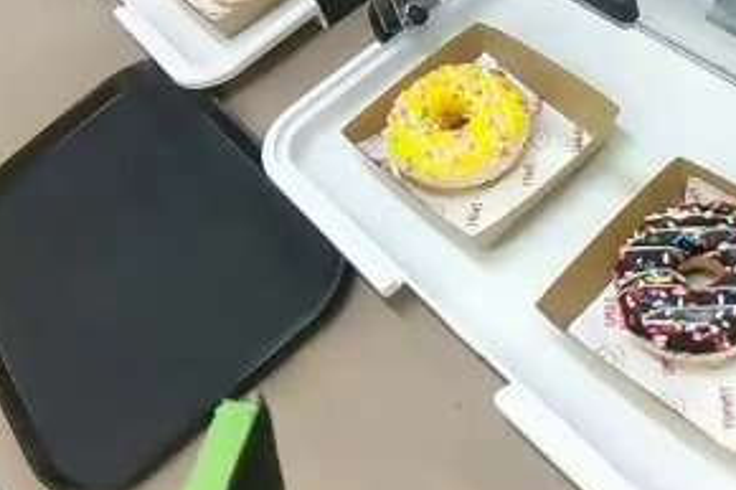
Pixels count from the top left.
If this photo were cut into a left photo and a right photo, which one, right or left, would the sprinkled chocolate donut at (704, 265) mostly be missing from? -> Left
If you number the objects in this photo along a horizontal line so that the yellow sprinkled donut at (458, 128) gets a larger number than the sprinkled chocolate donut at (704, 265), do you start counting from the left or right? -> Right
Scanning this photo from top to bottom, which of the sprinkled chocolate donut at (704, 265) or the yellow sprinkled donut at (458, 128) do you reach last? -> The sprinkled chocolate donut
